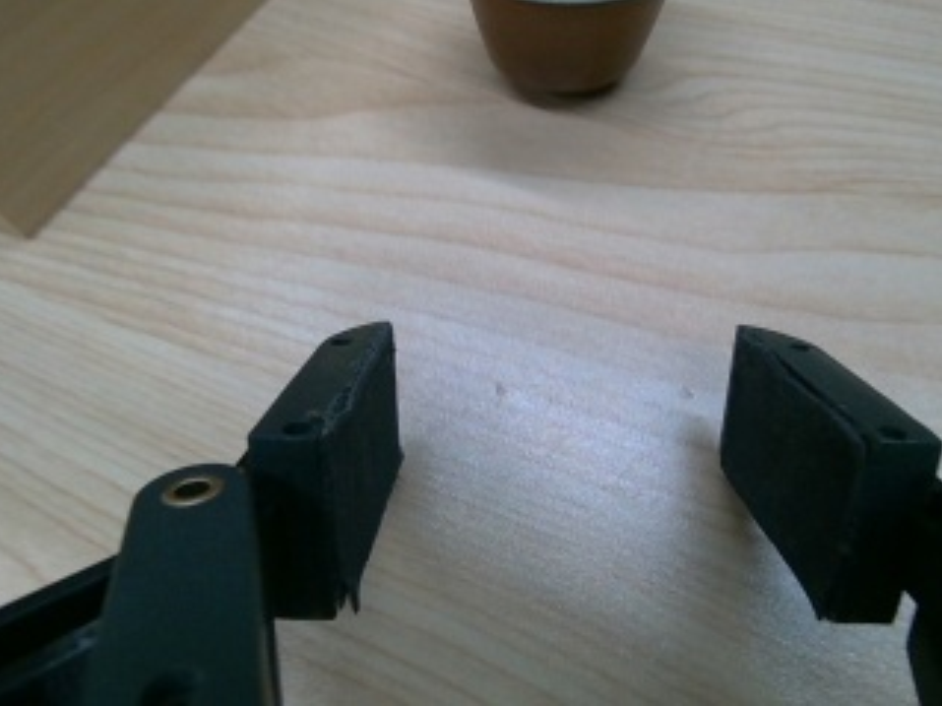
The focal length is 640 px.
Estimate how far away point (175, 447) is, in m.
0.11
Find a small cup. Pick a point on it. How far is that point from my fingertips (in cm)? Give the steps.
Where the fingertips would meet: pixel (560, 388), depth ≈ 11.2 cm
Small cup: pixel (565, 39), depth ≈ 13.5 cm
Forward = object depth − fingertip depth = 13.5 − 11.2 = 2.3 cm
Right of the fingertips ≈ 0.3 cm
Down from the fingertips ≈ -7.2 cm
Distance = √(forward² + right² + down²) = √(2.3² + 0.3² + (-7.2)²) = 7.6 cm
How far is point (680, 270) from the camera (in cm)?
12.9
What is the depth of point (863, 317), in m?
0.12
